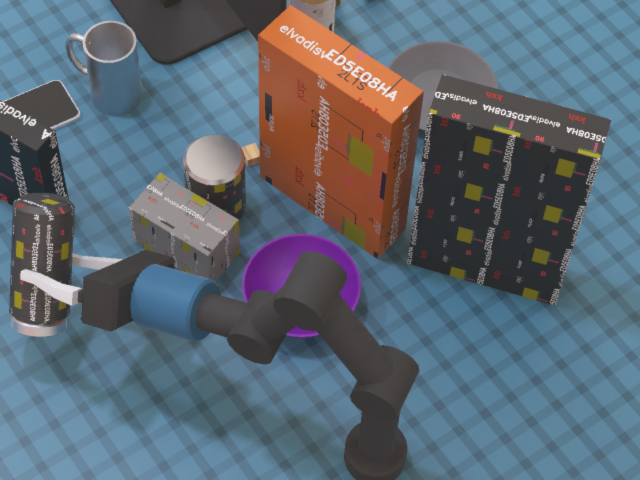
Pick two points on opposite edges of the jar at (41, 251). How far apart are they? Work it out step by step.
True span ≈ 16.1 cm
Edge pixels: (39, 336), (44, 193)
Span in the image = √((44 - 39)² + (336 - 193)²) = 143 px
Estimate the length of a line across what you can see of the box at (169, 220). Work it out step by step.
True span ≈ 14.0 cm
Edge pixels: (135, 200), (233, 259)
Span in the image = √((233 - 135)² + (259 - 200)²) = 114 px
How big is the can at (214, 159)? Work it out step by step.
True span ≈ 8.4 cm
Edge pixels: (214, 134), (214, 204)
Span in the image = 204 - 134 = 70 px
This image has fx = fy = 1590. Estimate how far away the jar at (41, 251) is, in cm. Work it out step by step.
Depth = focal length × true span / span in the image = 1590 × 16.1 / 143 = 179.0 cm
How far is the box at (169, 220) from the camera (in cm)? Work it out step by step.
Depth = focal length × true span / span in the image = 1590 × 14.0 / 114 = 195.3 cm
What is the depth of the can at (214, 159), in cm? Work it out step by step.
Depth = focal length × true span / span in the image = 1590 × 8.4 / 70 = 190.8 cm
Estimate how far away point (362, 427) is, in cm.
173.7
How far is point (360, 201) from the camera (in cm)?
189.3
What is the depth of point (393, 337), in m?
1.911
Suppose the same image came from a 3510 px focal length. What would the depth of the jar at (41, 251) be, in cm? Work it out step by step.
Depth = focal length × true span / span in the image = 3510 × 16.1 / 143 = 395.2 cm
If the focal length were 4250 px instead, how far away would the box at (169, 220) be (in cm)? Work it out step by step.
Depth = focal length × true span / span in the image = 4250 × 14.0 / 114 = 521.9 cm
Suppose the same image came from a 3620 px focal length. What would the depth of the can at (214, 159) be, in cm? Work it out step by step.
Depth = focal length × true span / span in the image = 3620 × 8.4 / 70 = 434.4 cm
